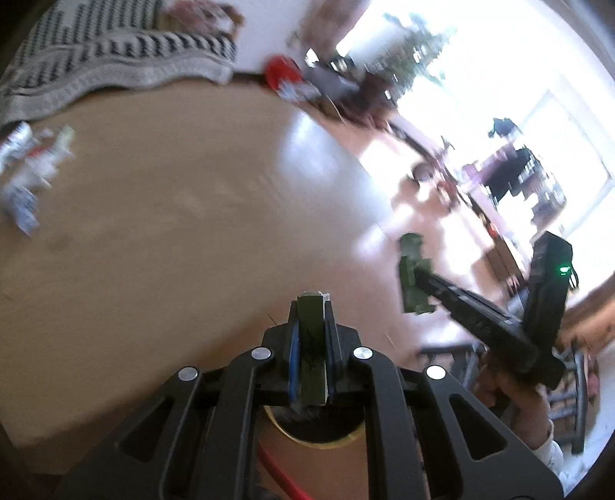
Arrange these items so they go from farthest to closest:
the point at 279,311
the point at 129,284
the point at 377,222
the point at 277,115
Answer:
the point at 277,115, the point at 377,222, the point at 279,311, the point at 129,284

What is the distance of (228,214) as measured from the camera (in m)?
0.263

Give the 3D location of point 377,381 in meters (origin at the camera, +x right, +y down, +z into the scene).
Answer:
(0.021, 0.039, 0.061)

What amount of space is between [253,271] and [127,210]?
161 mm

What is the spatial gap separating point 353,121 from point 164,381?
2.633m

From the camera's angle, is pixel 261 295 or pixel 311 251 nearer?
pixel 261 295

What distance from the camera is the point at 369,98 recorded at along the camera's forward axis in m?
2.090

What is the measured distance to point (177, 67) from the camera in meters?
0.655

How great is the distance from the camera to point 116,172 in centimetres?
21.5

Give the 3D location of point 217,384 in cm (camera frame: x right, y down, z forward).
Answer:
(-3.0, 4.4, 6.5)

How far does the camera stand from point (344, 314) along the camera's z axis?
856mm

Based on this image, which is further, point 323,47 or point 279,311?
point 323,47

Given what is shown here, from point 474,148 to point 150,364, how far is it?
10.883ft

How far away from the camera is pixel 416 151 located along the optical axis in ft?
9.279

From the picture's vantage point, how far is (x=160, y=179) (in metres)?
0.242

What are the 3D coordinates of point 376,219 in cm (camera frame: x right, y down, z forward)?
(11.9, -5.3, 40.1)

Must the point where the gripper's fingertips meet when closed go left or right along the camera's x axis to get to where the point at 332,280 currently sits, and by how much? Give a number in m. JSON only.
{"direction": "right", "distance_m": 0.094}

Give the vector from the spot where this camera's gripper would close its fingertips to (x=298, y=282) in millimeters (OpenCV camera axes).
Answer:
(-10, 1, 125)

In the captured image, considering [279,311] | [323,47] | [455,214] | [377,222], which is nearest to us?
[279,311]

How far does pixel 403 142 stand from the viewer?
9.176ft

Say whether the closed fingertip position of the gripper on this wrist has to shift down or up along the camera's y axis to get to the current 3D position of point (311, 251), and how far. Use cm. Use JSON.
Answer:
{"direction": "up", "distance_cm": 3.3}

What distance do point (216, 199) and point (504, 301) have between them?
8.406 ft

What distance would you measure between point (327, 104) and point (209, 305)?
2283 mm

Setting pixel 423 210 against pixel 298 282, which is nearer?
pixel 298 282

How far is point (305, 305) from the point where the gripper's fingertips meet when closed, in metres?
0.031

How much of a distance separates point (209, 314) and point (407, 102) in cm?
338.1

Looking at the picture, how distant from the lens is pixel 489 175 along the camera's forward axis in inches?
74.67
